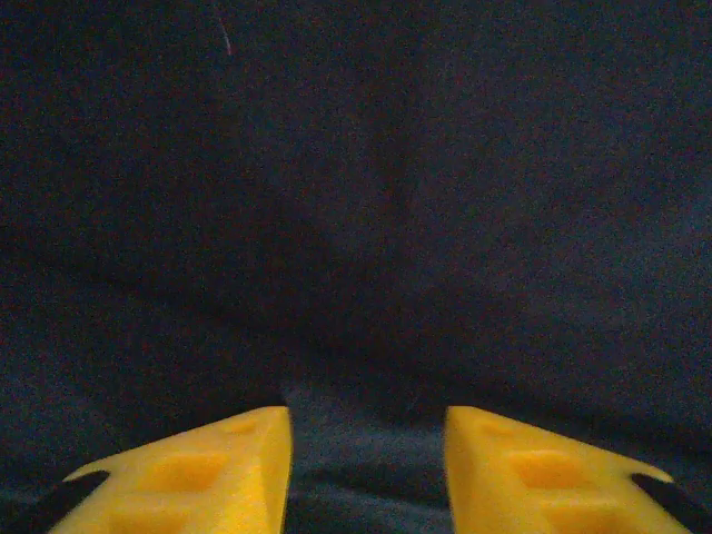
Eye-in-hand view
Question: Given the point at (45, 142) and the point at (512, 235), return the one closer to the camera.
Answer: the point at (45, 142)

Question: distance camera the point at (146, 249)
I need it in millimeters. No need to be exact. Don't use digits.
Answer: ninety-two millimetres

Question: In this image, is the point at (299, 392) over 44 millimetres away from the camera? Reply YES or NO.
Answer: YES

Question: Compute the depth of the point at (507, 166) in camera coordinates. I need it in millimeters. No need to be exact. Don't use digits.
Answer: one hundred five millimetres

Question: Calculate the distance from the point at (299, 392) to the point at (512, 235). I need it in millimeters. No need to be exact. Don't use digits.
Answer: sixty-four millimetres

